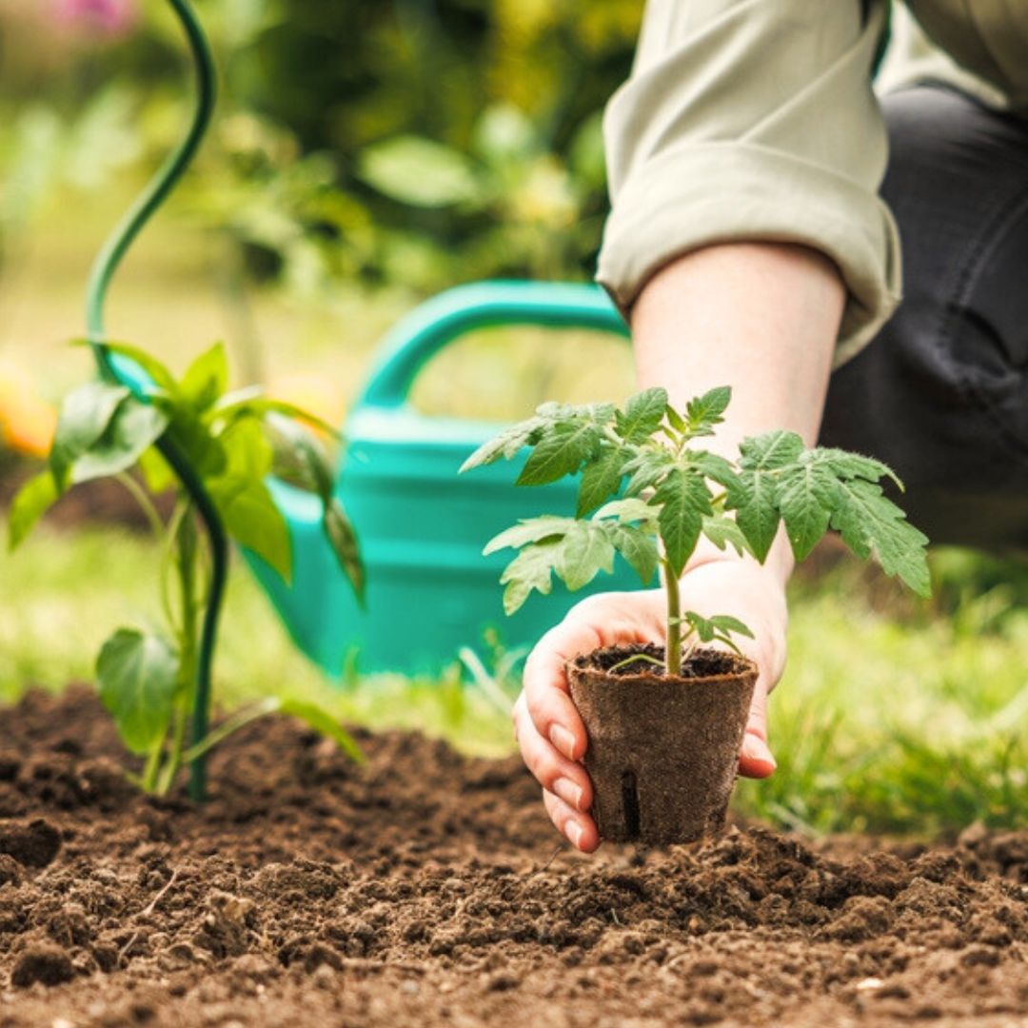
From the camera's point of view, is the tomato seedling seen at 688,504 or the teal watering can farther away?
Answer:
The teal watering can.
Could you tell me the width of the brown biodegradable pot seen at 661,741, in inches? A rough figure will do.
Answer:
3 inches.
Guess the length of the tomato seedling seen at 688,504. I need it in inches. A rough figure will do.
Answer:
7 inches.
How far into the scene is the brown biodegradable pot seen at 661,741, counting from the camera, in inches? A rough figure will do.
Answer:
44 inches.
